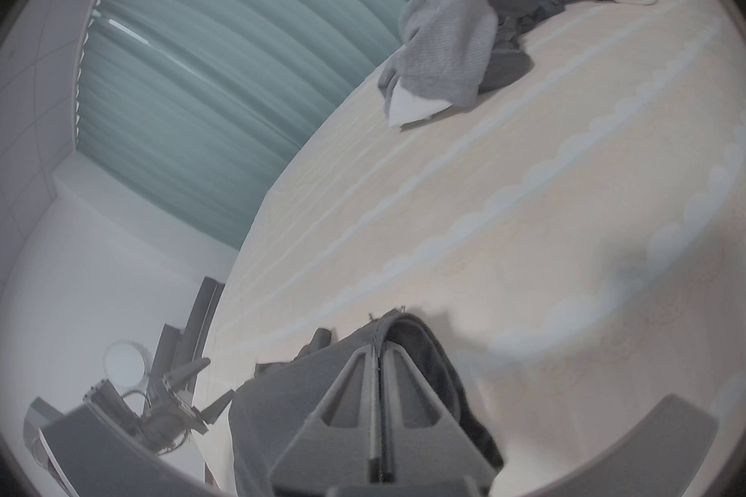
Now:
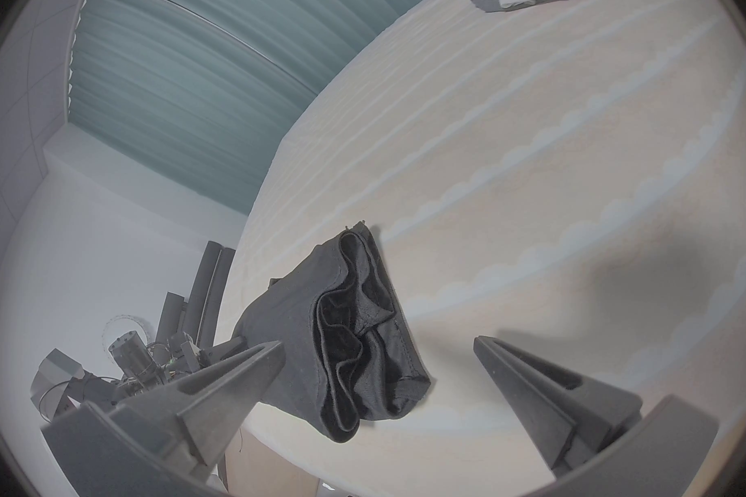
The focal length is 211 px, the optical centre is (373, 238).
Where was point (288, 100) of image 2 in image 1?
[272, 152]
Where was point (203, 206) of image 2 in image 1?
[201, 242]
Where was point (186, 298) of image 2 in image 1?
[181, 330]
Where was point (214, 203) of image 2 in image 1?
[211, 239]
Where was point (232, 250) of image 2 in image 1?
[227, 286]
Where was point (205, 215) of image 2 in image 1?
[202, 251]
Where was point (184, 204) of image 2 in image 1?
[183, 240]
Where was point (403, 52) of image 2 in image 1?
[329, 157]
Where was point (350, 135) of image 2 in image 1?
[270, 261]
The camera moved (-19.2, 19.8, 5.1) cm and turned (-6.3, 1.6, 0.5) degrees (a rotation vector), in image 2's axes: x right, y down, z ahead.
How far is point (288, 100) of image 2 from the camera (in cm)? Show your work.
Same point in image 1: (272, 152)
Lens distortion: too large to triangulate
Depth by eye ≈ 133.7 cm
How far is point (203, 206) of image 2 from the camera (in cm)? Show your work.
Same point in image 1: (201, 242)
Lens distortion: too large to triangulate
Depth by eye ≈ 191.0 cm
